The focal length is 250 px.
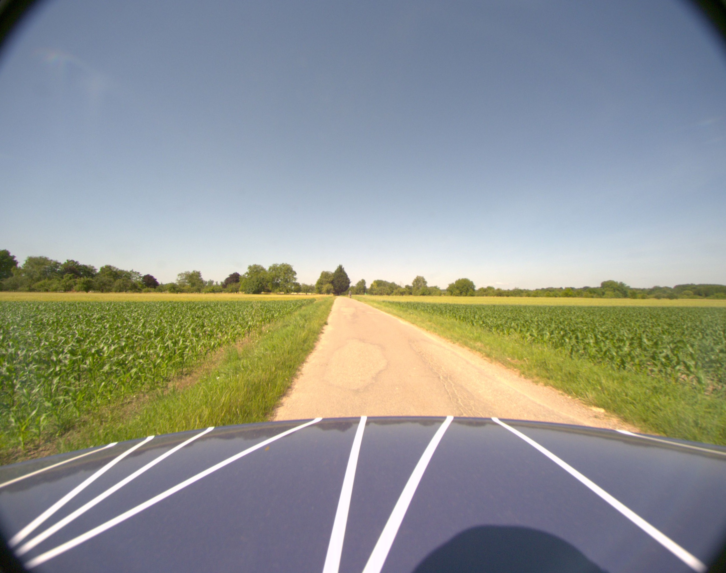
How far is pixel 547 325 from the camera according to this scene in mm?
11566

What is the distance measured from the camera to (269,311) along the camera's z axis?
1655 centimetres

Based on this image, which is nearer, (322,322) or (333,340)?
(333,340)

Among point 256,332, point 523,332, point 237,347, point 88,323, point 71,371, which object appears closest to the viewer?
point 71,371

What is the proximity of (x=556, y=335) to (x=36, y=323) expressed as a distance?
20.4 m

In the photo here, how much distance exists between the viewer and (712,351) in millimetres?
7936

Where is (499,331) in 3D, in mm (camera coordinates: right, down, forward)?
(4779, 1487, 9019)

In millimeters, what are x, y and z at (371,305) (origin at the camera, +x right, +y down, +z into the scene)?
(642, 1584, 24266)

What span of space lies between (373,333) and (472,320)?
5887mm

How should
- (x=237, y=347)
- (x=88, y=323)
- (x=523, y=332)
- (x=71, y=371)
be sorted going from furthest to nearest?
1. (x=88, y=323)
2. (x=523, y=332)
3. (x=237, y=347)
4. (x=71, y=371)

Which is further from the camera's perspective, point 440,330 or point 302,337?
point 440,330

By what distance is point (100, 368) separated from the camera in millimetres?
4948

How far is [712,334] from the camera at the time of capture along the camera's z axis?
435 inches

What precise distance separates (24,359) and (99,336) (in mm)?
2428

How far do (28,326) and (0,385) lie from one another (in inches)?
394

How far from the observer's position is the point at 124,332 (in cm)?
889

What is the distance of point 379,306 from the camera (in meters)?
21.6

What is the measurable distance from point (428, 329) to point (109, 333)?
1075 centimetres

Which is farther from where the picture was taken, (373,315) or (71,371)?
(373,315)

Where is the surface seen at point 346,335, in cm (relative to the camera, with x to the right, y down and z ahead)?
(-61, 160, 887)

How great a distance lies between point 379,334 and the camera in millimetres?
8942

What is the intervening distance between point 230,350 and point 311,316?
555 centimetres

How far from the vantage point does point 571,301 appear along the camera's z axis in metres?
47.7
